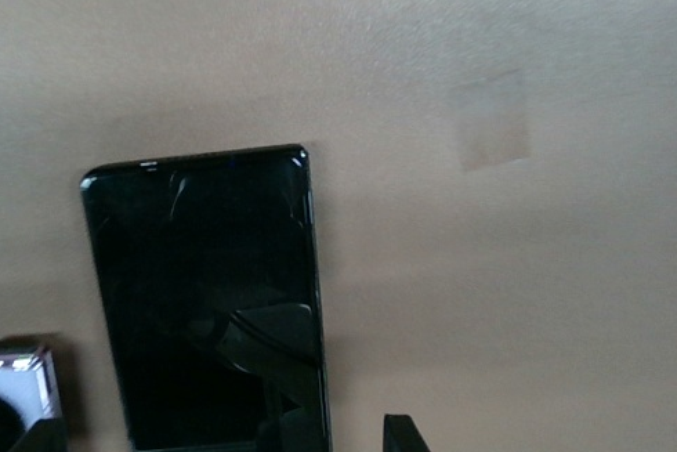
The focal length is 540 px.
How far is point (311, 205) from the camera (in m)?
0.172
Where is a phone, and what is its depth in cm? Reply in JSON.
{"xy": [203, 239], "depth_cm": 17.1}
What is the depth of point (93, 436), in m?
0.199
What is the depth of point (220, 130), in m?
0.171
